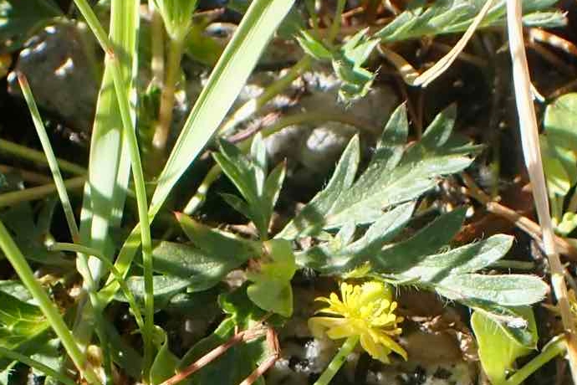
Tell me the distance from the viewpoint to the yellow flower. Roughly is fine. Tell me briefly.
Close to 6 in.
